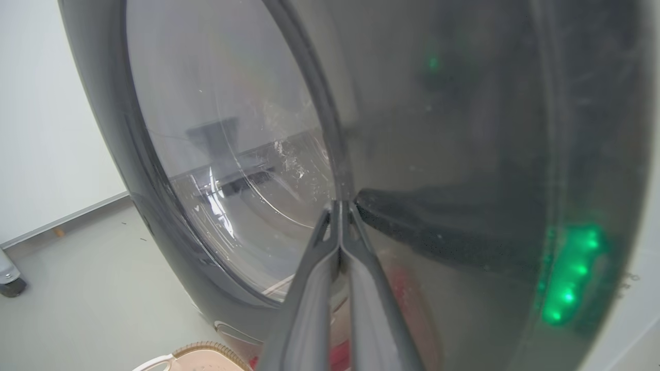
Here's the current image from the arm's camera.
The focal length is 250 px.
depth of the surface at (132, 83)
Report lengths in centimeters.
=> 24.1
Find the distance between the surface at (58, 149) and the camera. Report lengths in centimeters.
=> 71.6
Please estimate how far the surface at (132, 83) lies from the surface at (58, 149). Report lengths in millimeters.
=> 768
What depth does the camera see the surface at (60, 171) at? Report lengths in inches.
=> 28.9
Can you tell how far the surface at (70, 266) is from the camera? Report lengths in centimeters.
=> 73.7
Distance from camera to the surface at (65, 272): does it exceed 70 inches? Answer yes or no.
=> no
